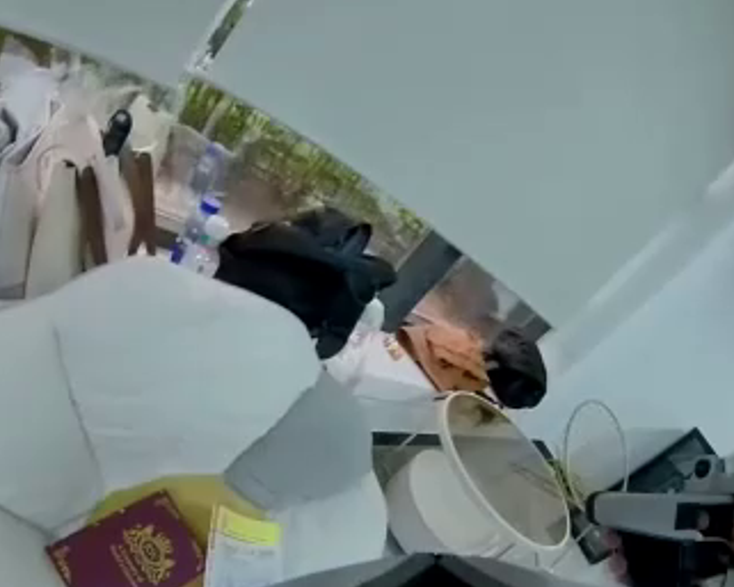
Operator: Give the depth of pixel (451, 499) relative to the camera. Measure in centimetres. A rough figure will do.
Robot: 93
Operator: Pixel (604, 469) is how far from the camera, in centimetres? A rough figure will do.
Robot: 189
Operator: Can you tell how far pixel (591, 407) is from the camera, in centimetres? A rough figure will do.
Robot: 201
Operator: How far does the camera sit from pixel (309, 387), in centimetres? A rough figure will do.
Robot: 69
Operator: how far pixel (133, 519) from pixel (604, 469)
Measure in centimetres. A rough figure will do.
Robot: 272
